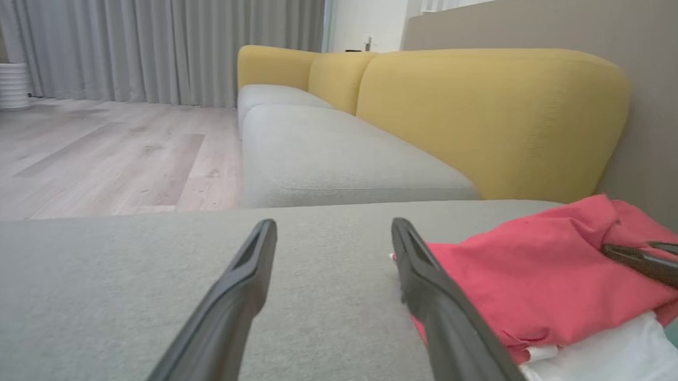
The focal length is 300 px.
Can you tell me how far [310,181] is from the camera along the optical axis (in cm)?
61.4

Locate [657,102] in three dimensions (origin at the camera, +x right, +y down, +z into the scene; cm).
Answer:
(76.2, -21.3, 68.8)

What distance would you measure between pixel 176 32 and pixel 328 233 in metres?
3.532

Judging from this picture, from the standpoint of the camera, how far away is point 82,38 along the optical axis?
9.015ft

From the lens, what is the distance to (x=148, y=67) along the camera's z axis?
3.015 meters

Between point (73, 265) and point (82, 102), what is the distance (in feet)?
11.542

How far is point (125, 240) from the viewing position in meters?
0.299

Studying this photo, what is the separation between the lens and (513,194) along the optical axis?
2.440ft

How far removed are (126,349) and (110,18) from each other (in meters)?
3.767

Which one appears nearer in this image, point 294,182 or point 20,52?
point 294,182

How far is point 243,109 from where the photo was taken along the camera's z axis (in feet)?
5.751

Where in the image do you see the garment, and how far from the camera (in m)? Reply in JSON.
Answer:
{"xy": [537, 275], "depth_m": 0.231}

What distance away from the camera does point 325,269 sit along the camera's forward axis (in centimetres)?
27.9

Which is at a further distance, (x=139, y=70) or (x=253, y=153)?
(x=139, y=70)

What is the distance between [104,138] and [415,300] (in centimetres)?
232.7

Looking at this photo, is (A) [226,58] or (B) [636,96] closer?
(B) [636,96]

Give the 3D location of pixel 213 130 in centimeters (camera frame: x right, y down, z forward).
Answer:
(-100.1, -48.0, 232.9)

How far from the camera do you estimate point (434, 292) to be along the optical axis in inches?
2.92
